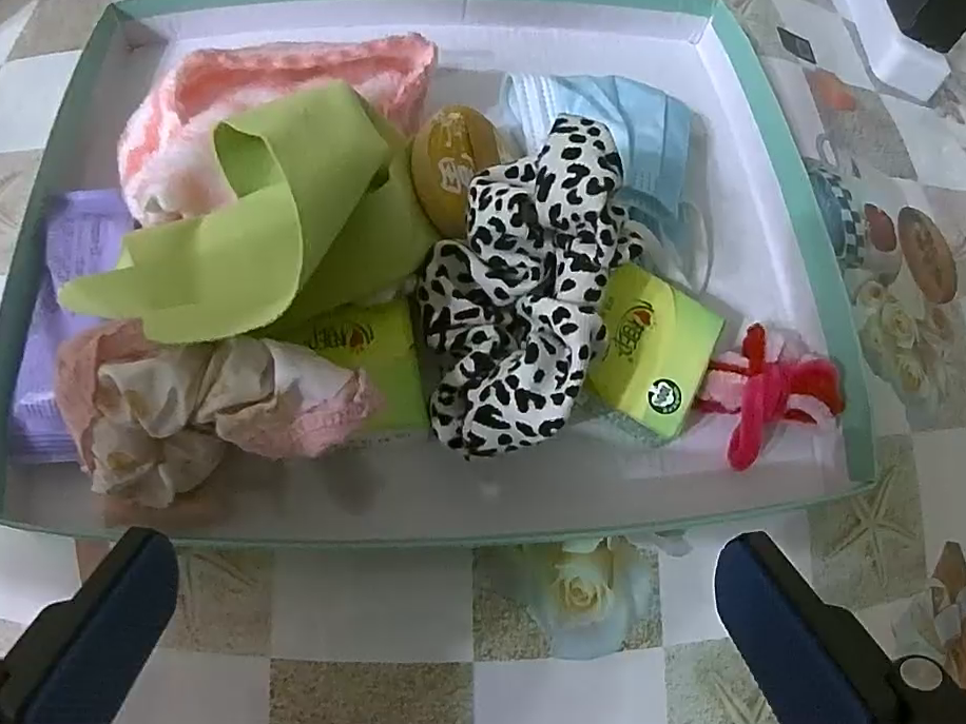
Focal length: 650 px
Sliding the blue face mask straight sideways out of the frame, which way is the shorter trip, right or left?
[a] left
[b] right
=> b
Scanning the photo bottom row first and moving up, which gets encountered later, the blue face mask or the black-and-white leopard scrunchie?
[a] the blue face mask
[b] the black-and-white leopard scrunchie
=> a
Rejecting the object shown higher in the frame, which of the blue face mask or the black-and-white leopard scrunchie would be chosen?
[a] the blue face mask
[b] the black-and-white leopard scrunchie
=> b
